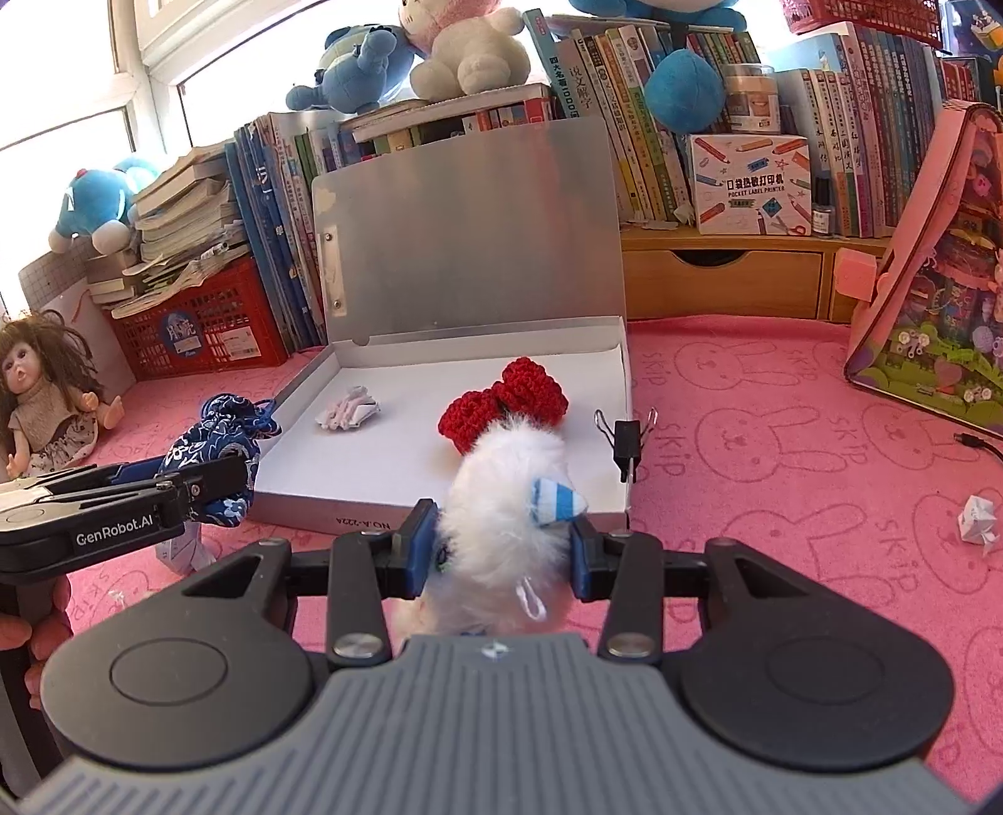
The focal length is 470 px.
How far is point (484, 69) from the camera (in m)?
0.374
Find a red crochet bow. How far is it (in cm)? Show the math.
Location: (527, 392)
Endpoints: (455, 446), (553, 380)
Span in pixels = sqrt((553 - 455)**2 + (446 - 380)**2) = 118 px
Actual span ~ 7.6 cm
Depth = focal length * actual span / span in pixels = 470 * 7.6 / 118 = 30.3 cm
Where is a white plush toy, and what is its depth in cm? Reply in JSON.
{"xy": [468, 46], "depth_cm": 38.7}
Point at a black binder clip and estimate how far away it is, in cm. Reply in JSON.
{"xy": [628, 437], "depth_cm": 25.6}
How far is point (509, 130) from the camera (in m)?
0.374
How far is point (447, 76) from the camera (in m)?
0.403
